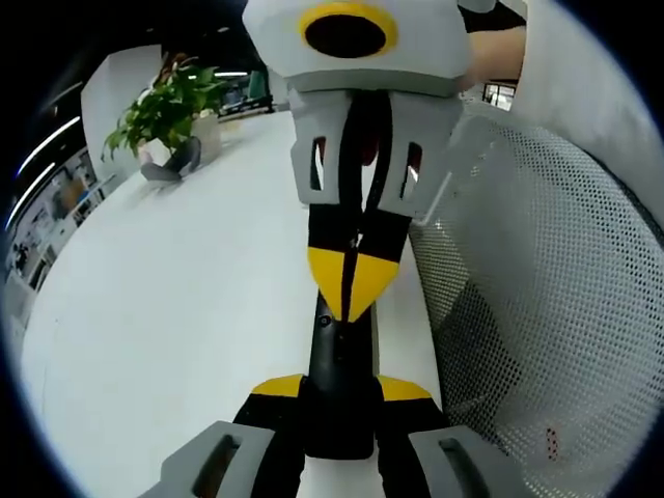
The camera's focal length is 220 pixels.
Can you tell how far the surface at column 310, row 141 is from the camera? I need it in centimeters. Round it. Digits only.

10

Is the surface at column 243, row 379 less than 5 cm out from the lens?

no

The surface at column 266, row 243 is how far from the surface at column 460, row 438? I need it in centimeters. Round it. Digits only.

22

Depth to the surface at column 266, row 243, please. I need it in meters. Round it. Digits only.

0.21

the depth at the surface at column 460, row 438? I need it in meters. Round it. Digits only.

0.05

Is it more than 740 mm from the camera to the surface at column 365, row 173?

no

